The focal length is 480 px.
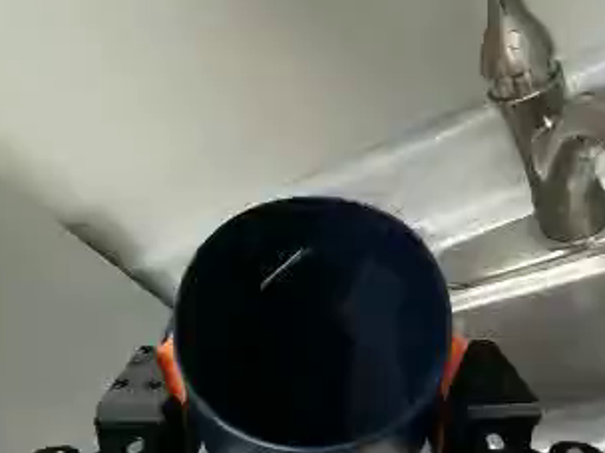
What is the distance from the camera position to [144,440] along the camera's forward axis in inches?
4.73

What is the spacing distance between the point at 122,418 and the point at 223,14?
0.379m

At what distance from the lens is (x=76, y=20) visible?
1.429ft

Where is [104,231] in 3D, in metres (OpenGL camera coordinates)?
(-0.259, -0.008, -0.627)

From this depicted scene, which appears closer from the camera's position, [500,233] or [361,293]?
[361,293]

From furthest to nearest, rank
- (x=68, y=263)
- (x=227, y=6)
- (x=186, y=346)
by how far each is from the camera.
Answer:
(x=68, y=263) > (x=227, y=6) > (x=186, y=346)

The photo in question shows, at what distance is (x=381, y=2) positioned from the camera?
39.7 centimetres

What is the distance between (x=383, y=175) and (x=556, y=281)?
0.618ft

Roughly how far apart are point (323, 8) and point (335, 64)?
5.0cm

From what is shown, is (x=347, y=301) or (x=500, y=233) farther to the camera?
(x=500, y=233)

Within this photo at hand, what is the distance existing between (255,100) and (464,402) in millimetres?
398

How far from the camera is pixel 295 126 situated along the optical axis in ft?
1.598

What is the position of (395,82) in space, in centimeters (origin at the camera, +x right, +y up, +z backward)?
(8.6, 13.3, -44.3)

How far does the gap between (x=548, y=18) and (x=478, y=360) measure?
1.198 ft

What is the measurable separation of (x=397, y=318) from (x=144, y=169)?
465 mm

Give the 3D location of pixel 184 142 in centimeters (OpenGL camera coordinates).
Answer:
(-12.7, 9.0, -51.6)

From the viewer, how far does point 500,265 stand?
1.361 feet

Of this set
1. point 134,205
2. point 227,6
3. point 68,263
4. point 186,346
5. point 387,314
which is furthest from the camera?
point 134,205

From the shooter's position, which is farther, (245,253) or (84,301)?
(84,301)

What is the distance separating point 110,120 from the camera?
506 millimetres

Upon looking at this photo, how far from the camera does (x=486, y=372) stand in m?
0.126

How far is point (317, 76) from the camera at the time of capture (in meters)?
0.449

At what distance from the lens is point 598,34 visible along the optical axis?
1.294ft
